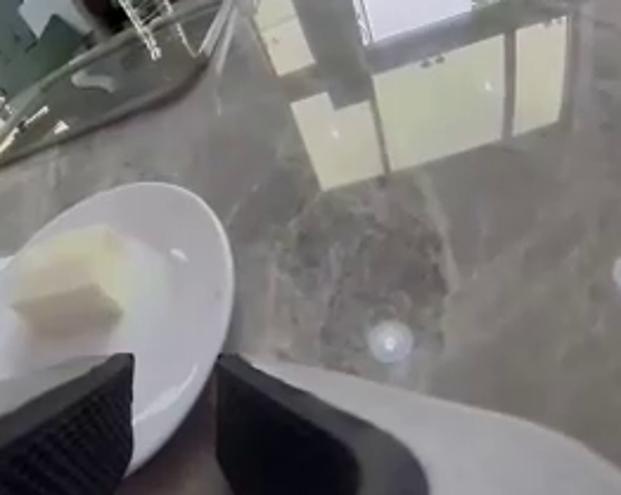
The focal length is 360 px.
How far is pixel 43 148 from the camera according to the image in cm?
27.8

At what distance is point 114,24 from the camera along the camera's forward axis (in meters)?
2.220

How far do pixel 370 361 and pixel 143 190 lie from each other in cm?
12.5

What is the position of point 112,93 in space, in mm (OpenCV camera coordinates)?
(-195, -157, 301)

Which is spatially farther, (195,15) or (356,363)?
(195,15)

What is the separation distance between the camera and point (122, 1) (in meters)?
0.377

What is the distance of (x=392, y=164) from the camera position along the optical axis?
15.7 cm

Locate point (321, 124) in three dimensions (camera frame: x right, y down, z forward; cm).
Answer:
(0.8, -6.3, 18.4)

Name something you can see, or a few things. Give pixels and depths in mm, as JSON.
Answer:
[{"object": "plate", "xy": [178, 273], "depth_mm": 144}]

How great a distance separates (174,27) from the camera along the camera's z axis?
375mm

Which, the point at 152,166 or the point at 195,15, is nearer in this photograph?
the point at 152,166

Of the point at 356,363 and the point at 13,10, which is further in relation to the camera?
the point at 13,10

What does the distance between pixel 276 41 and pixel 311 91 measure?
0.313 feet

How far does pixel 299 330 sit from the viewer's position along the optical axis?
0.124 m

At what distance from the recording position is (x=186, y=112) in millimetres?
233

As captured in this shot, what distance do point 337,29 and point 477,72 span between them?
0.117 meters

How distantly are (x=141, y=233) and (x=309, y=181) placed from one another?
0.269 ft

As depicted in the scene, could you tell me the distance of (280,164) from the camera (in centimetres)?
17.4
